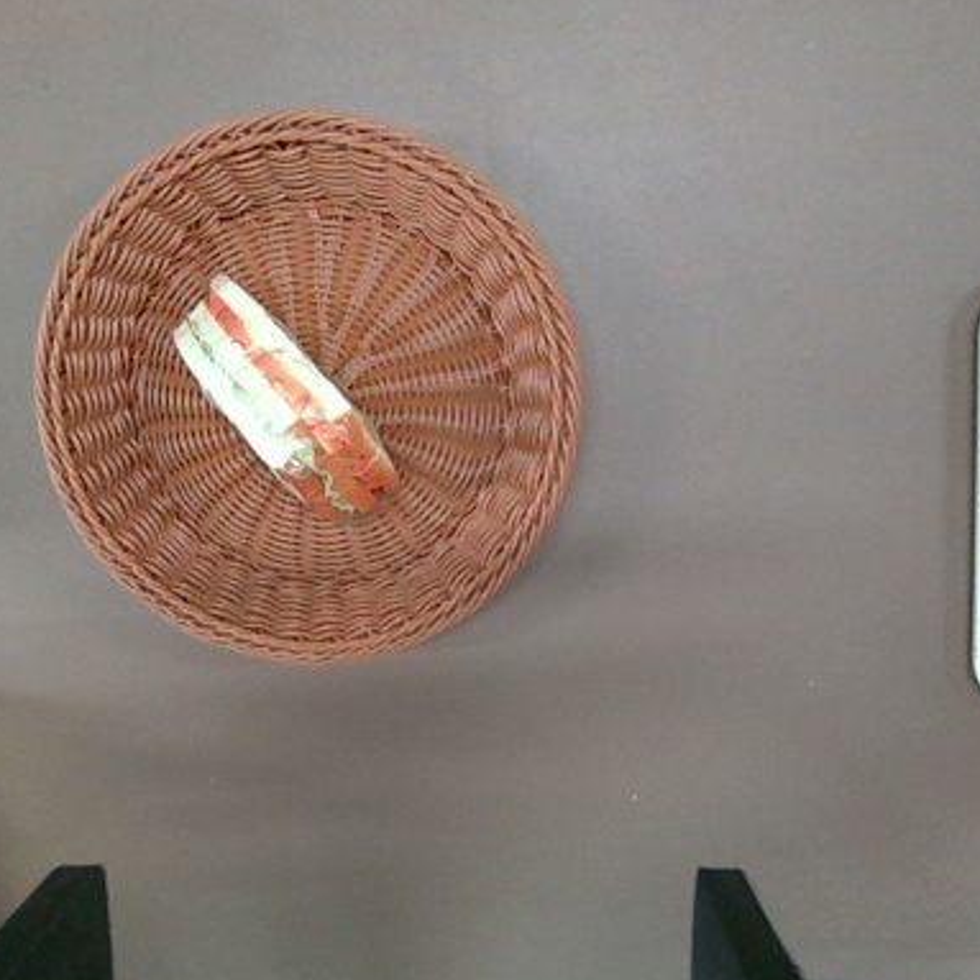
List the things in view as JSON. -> ["round wicker basket", "sandwich-like item", "grey surface", "two dark gripper fingers", "edge of a pale object with a dark rim"]
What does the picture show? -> A round reddish-brown wicker basket on a grey surface holds a single long item that looks like a wrapped sandwich or a toy one.
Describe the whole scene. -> A round woven basket sits on a plain grey surface, with a long white, orange and green item that looks like a sandwich inside it. Two dark gripper fingers show at the bottom corners. The edge of a pale object with a dark rim is just visible on the right.
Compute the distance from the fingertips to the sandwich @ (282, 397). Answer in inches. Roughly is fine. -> 14 inches
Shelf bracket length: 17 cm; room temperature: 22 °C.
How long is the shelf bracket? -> The shelf bracket is 17 cm long.
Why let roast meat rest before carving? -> Resting helps the meat keep its juices when it is cut.
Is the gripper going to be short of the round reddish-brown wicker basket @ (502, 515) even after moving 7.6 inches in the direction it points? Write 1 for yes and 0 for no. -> 1
